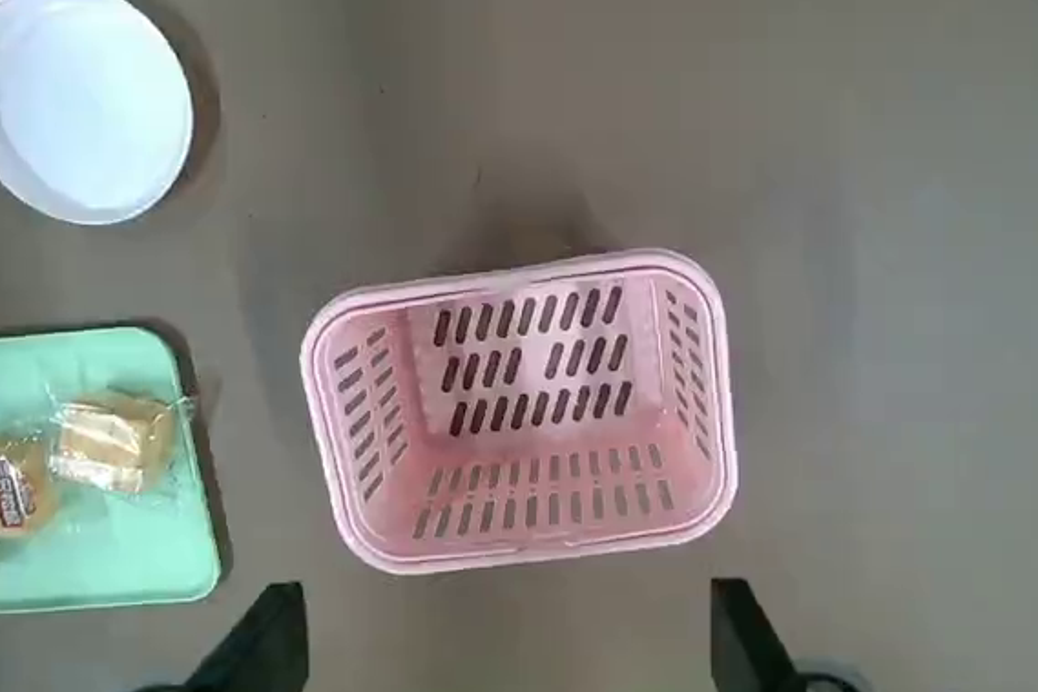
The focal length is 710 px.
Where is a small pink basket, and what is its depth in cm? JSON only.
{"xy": [513, 526], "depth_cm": 51.6}
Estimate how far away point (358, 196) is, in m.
0.583
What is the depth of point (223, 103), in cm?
57.0
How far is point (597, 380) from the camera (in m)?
0.614
